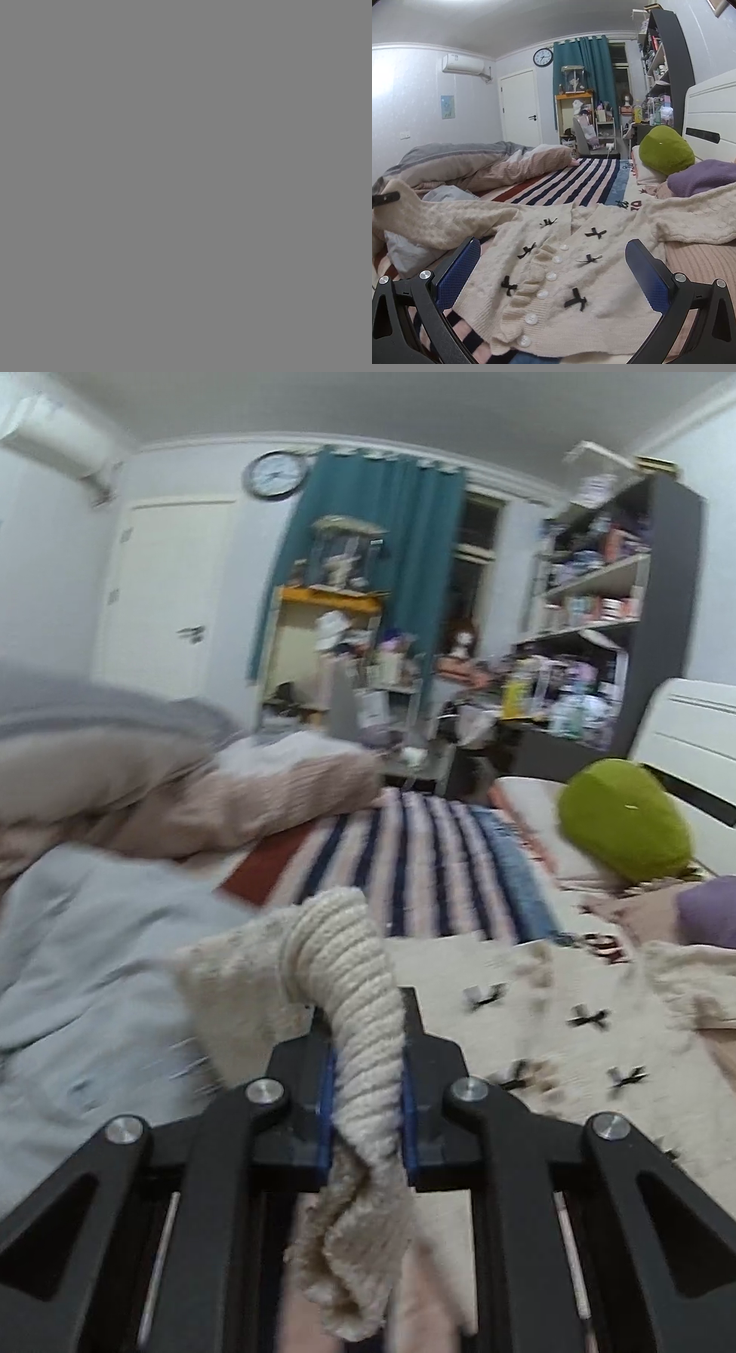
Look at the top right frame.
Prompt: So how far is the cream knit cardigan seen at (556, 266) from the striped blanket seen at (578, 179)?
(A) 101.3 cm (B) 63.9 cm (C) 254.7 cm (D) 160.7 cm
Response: B

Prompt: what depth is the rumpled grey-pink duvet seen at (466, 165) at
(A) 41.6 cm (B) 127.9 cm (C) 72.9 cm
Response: C

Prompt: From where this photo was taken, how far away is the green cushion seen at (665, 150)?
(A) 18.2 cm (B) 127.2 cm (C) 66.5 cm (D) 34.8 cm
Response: C

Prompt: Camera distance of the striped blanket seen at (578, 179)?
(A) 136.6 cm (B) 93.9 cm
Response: B

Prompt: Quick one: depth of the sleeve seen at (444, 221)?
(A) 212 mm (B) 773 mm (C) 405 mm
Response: C

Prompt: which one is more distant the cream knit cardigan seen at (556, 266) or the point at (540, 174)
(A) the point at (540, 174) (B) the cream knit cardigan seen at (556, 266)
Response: A

